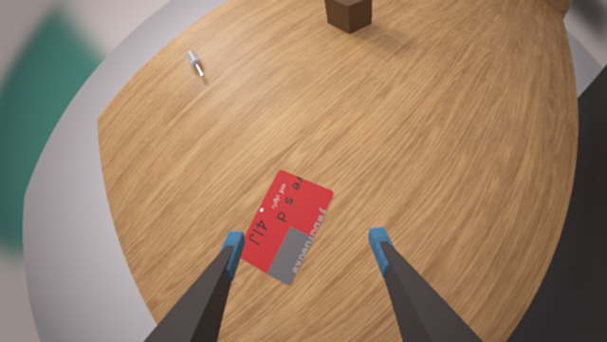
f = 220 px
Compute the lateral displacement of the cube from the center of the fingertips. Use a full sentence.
Laterally, the cube lies away from the gripper tips by 56 millimetres to the right.
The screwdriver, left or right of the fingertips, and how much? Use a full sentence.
The lateral shift required before the jaws line up with the screwdriver is 162 millimetres to the left.
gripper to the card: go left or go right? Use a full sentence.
In the photo, the card is found to the left of the gripper.
